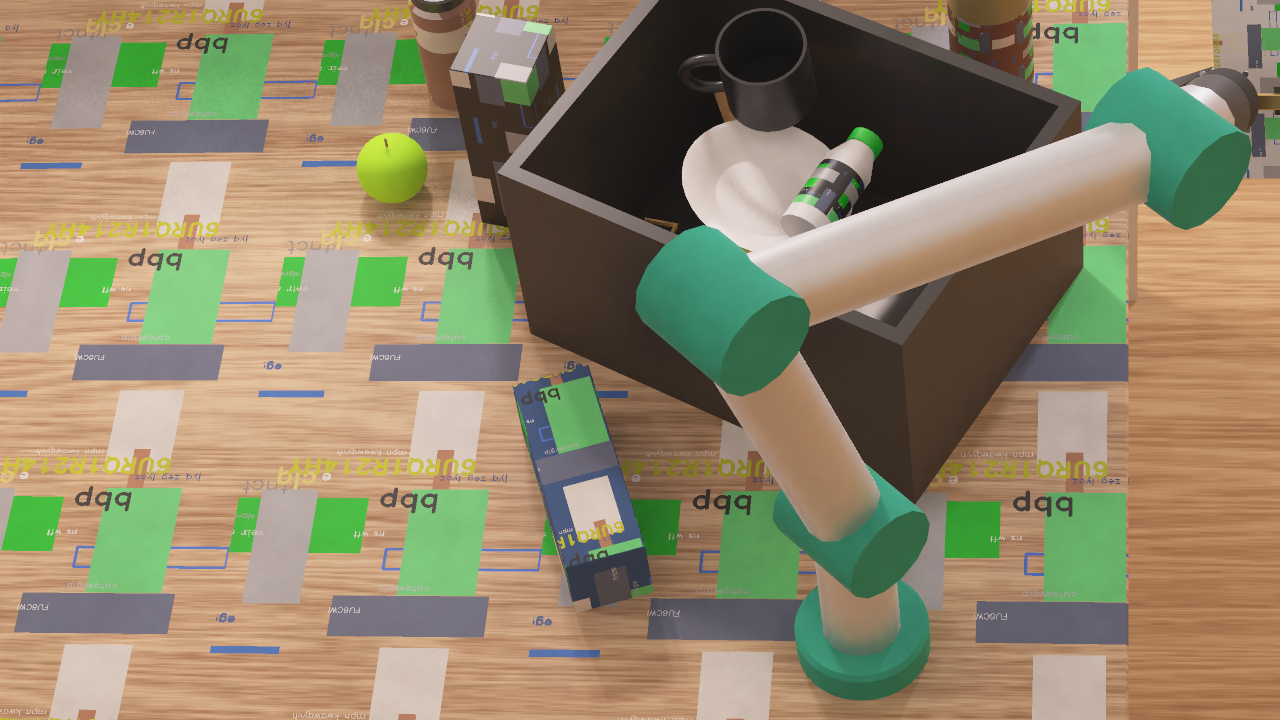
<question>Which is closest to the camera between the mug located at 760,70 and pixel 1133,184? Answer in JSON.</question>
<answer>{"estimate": "pixel 1133,184"}</answer>
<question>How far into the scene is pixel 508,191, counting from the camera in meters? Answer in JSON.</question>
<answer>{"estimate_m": 3.07}</answer>
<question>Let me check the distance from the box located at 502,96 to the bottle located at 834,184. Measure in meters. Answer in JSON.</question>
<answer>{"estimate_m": 0.31}</answer>
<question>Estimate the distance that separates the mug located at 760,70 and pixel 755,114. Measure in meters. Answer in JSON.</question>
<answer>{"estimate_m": 0.06}</answer>
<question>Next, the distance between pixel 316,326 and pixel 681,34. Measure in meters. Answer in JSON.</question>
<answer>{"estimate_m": 0.42}</answer>
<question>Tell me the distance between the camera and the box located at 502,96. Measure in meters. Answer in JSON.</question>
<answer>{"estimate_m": 3.16}</answer>
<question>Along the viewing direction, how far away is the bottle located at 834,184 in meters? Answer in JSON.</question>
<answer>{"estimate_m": 3.06}</answer>
